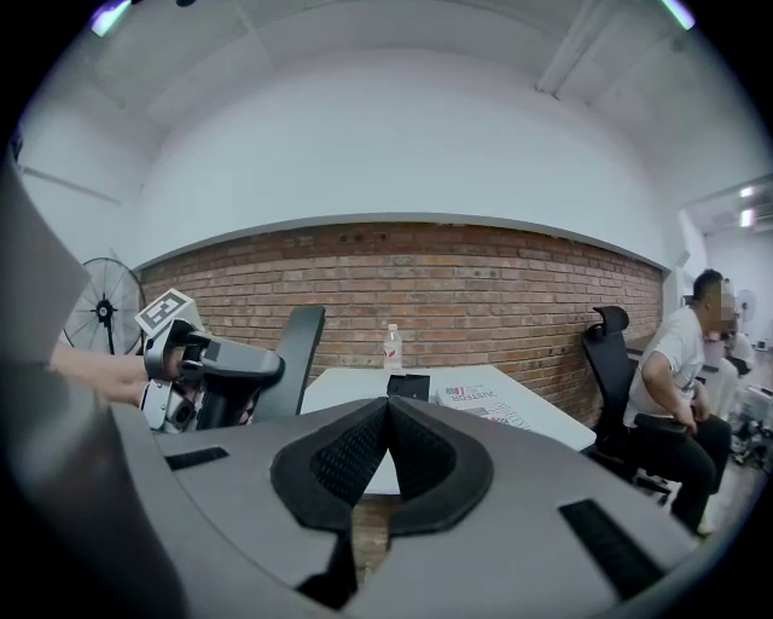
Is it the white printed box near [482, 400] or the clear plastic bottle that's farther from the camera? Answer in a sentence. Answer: Looking at the white printed box near [482, 400] and the clear plastic bottle, the one further back is the clear plastic bottle.
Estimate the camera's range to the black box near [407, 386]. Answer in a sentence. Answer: From where the picture was taken, the black box near [407, 386] is about 481 mm away.
